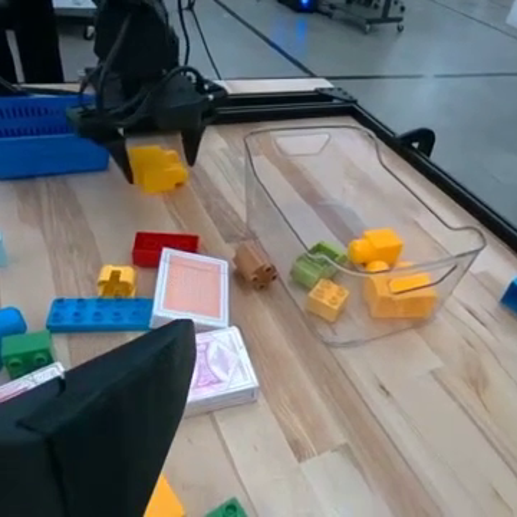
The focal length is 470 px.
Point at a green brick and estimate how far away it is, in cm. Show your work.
Pixel: (26, 351)
Edges: (24, 335), (30, 372)
Size in the image = sqrt((30 - 24)^2 + (372 - 335)^2) = 37 px
True size: about 2.8 cm
Distance = focal length * true size / size in the image = 470 * 2.8 / 37 = 35.6 cm
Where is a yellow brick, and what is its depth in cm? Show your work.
Pixel: (326, 299)
Edges: (310, 291), (342, 307)
Size in the image = sqrt((342 - 310)^2 + (307 - 291)^2) = 36 px
True size: about 3.3 cm
Distance = focal length * true size / size in the image = 470 * 3.3 / 36 = 43.1 cm
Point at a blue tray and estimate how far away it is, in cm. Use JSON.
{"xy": [20, 158], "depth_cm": 53.8}
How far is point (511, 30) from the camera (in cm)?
556.7
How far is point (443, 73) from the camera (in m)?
4.226
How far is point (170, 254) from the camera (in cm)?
45.4
